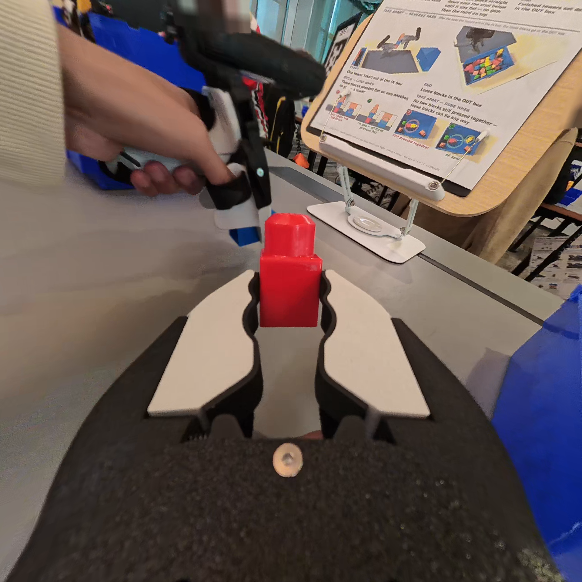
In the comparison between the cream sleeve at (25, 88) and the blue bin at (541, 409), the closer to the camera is the cream sleeve.
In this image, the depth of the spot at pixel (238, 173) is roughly 22.1 cm.
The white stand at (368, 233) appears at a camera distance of 47.8 cm.
